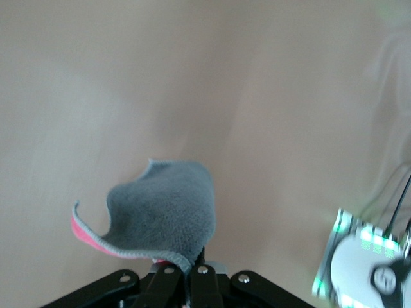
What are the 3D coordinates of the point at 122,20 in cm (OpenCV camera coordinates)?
(-14.3, -22.9, 41.3)

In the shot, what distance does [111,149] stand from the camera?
0.40 meters

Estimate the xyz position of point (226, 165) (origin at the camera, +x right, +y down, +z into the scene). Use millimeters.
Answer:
(36, 17, 474)

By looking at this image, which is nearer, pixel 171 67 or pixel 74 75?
pixel 74 75

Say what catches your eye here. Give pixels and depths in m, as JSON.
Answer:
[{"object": "towel", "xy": [163, 215], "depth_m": 0.158}]

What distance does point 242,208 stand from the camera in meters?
0.48

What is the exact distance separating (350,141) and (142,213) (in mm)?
574

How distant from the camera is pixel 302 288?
1.720ft

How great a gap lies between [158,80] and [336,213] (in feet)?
1.56

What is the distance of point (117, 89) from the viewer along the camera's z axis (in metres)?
0.41

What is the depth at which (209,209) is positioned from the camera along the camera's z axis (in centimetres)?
16.4

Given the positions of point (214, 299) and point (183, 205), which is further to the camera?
point (183, 205)

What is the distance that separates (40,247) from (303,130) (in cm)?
52.4

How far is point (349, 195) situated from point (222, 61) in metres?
0.42

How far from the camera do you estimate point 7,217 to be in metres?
0.35

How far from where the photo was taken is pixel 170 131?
17.24 inches

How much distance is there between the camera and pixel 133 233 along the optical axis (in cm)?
16.1

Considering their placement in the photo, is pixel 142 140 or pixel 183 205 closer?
pixel 183 205
